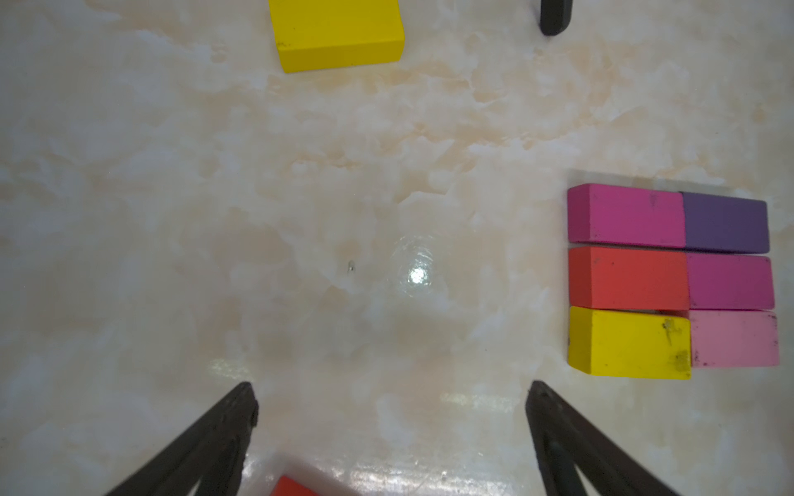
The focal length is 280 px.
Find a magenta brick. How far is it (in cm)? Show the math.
Pixel: (613, 214)
Endpoints: (568, 212), (684, 218)
Apparent size = √((684 − 568)² + (218 − 212)²) = 116 px
Physical size ≈ 6.2 cm
Distance from the camera = focal length × physical size ÷ apparent size = 280 × 6.2 ÷ 116 = 15.0 cm
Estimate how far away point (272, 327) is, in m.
0.127
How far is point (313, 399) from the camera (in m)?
0.127
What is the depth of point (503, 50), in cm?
15.9
